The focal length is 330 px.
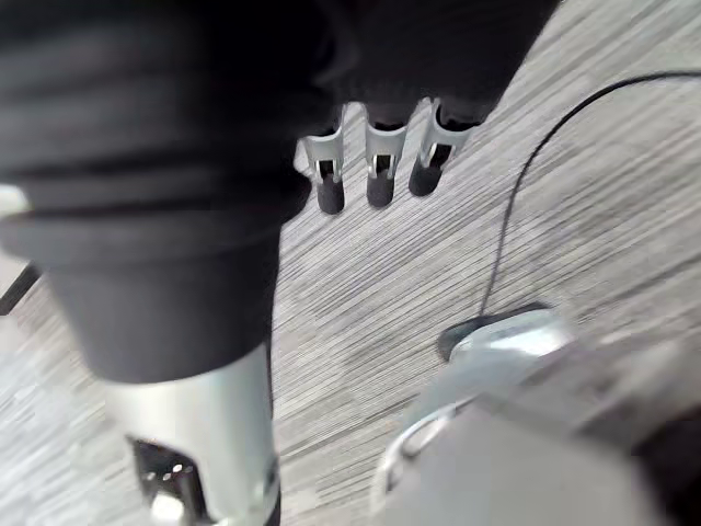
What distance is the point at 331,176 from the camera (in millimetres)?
158

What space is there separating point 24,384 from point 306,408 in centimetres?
101.8

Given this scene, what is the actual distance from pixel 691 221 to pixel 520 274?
0.697ft

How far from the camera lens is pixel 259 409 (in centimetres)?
8.9

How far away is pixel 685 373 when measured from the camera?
0.685 ft

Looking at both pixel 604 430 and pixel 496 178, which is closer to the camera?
pixel 604 430

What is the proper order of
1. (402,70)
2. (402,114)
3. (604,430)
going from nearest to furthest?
(402,70), (402,114), (604,430)

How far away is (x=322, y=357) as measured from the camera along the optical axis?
2.007ft

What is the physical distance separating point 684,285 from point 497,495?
0.482 metres

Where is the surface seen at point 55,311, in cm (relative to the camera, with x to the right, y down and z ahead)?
(-82.6, 10.8, 95.5)

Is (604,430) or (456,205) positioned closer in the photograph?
(604,430)

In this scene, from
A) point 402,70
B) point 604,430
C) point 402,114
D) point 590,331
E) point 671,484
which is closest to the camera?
point 402,70

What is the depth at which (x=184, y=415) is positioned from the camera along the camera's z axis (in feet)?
0.248

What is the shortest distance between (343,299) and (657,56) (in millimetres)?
569

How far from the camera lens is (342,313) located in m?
0.602

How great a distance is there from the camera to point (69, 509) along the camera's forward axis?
0.925m

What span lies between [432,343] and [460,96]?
0.504 meters

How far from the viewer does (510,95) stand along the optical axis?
499 millimetres

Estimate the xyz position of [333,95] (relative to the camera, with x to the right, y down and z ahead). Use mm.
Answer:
(-1, -33, 60)

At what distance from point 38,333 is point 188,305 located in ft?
4.234

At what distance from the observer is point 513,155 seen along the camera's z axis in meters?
0.496

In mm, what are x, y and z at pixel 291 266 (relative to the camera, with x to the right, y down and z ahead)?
(-93, -16, 640)

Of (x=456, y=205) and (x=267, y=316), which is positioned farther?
(x=456, y=205)
